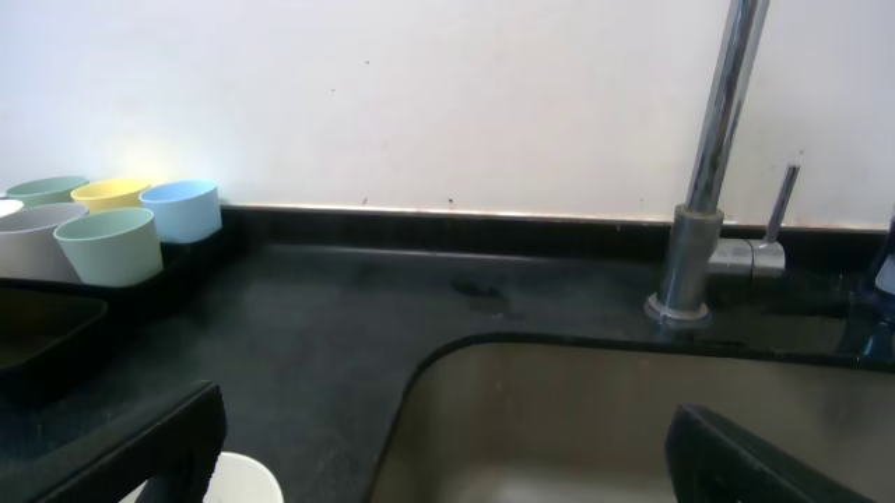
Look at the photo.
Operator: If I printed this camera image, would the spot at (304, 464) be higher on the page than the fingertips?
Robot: No.
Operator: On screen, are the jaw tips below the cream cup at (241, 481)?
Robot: No.
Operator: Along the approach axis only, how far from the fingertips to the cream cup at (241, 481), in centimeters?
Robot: 3.8 centimeters along the approach axis.
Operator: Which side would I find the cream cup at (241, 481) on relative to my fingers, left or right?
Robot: For the cream cup at (241, 481), it's left.
